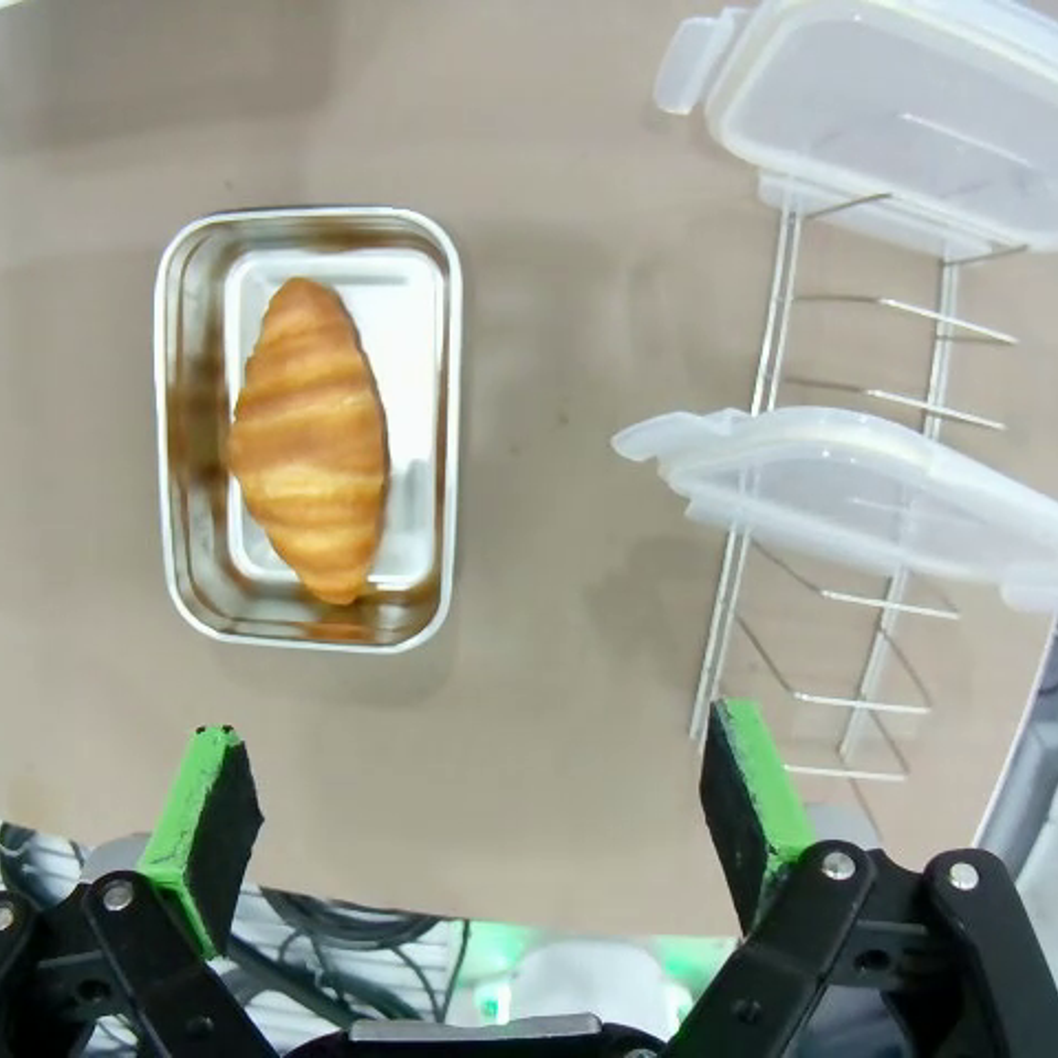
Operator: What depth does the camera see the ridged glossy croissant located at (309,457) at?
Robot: 329 mm
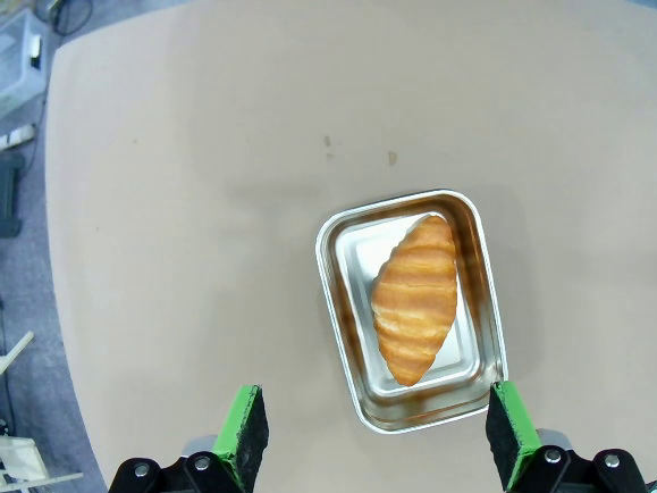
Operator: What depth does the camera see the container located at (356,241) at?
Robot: 354 mm
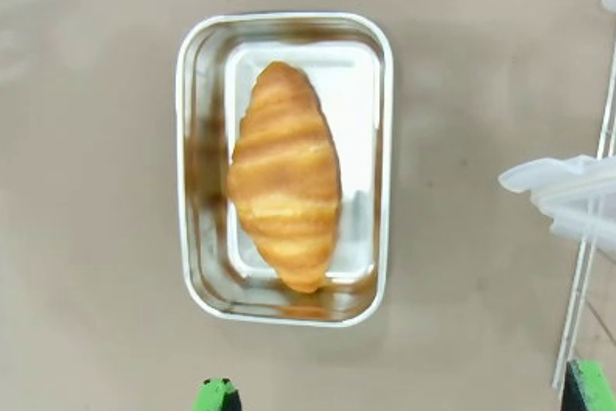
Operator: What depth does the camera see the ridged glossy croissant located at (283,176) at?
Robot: 328 mm
